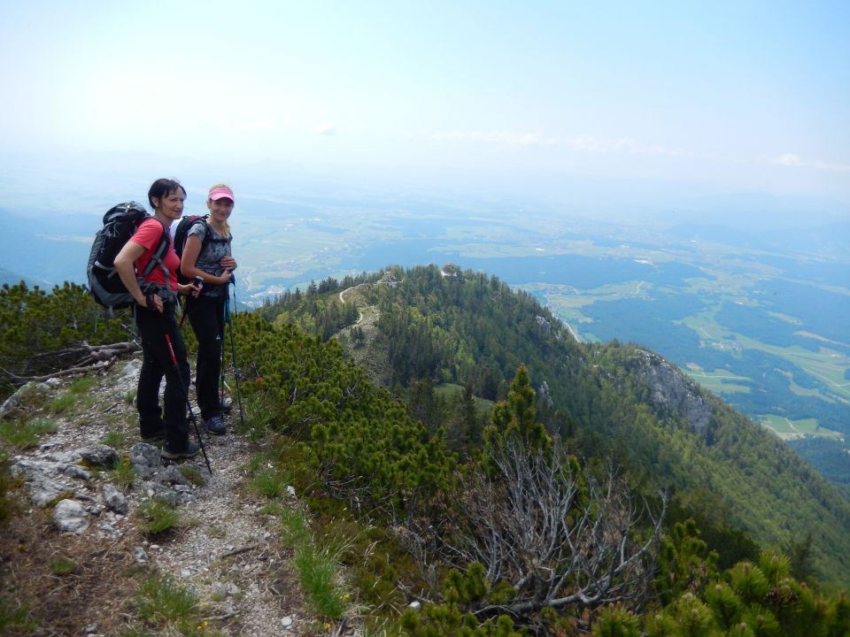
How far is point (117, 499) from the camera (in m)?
4.676
